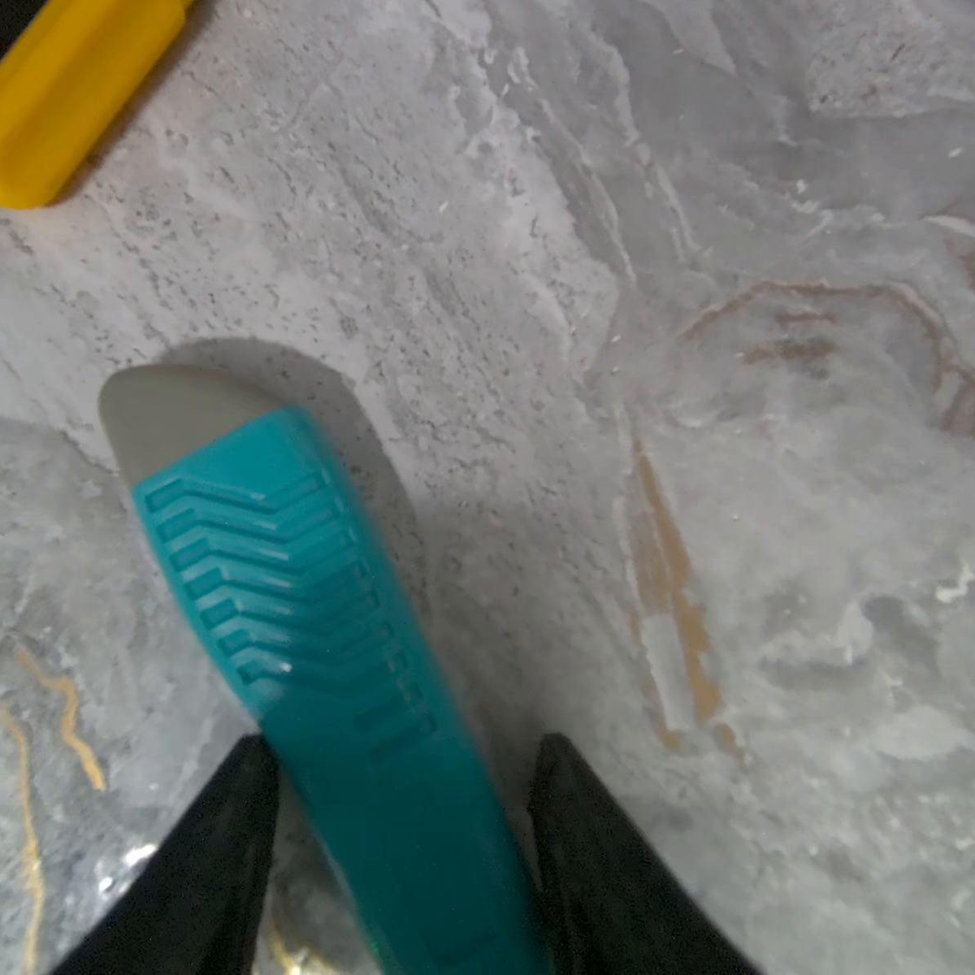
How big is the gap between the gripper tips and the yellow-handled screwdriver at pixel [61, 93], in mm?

About 127 mm straight-line.

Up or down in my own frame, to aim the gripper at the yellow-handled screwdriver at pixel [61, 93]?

The gripper should go up.

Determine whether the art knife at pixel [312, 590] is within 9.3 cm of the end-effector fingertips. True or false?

true

